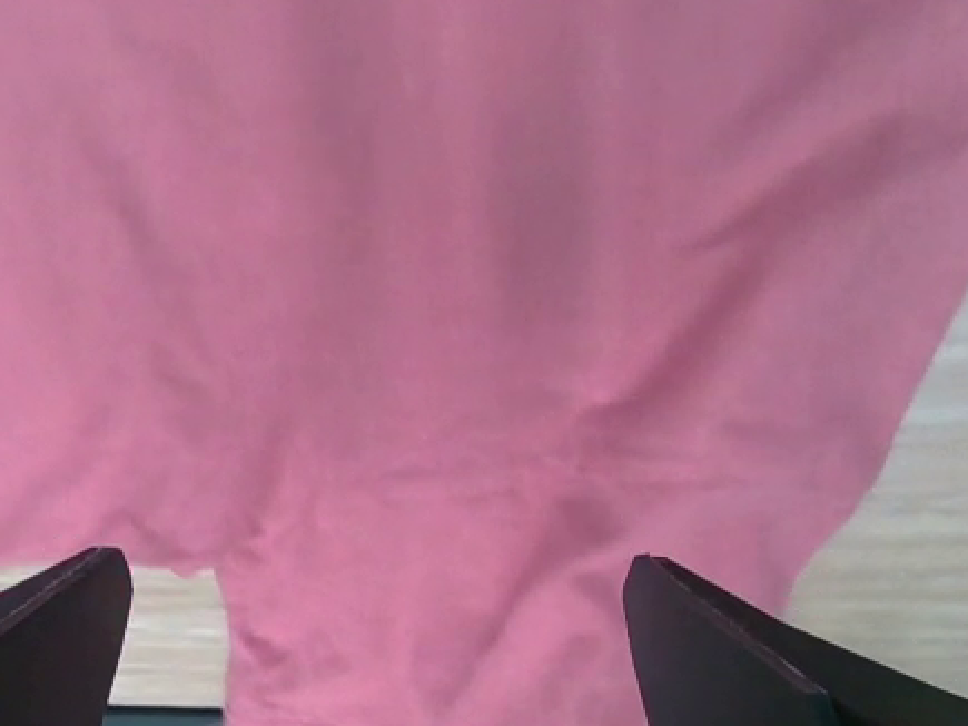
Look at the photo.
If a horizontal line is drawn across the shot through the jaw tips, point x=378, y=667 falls below it.
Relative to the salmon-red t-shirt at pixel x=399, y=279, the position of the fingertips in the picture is lower.
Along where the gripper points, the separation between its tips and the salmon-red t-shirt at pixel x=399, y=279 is 12 centimetres.
